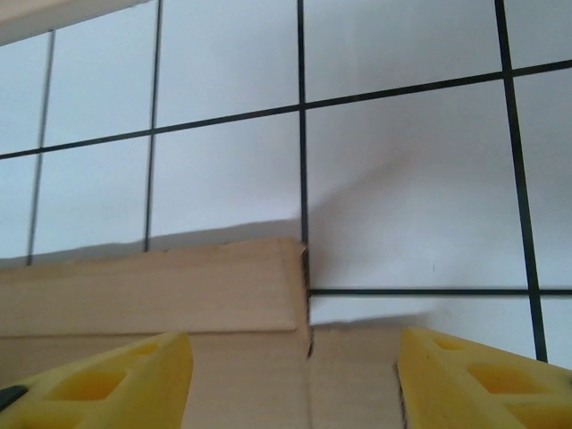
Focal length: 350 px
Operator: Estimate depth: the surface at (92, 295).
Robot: 22.2 cm
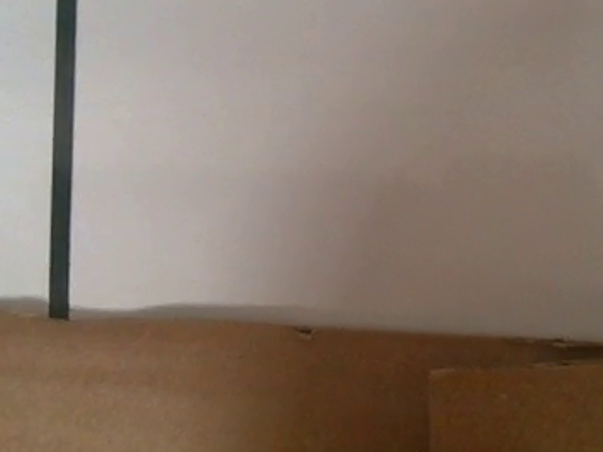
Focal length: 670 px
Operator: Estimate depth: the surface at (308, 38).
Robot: 10.4 cm
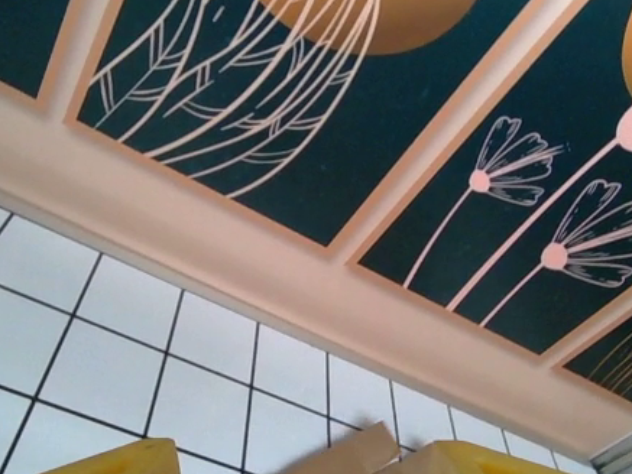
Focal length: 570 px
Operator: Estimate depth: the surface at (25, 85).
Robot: 55.8 cm
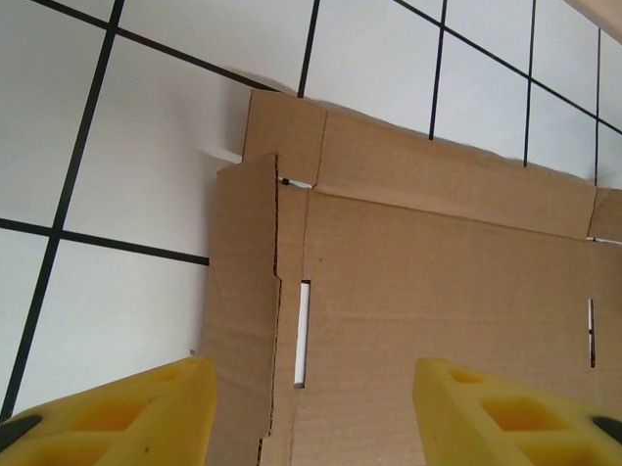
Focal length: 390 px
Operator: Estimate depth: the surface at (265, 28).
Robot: 21.9 cm
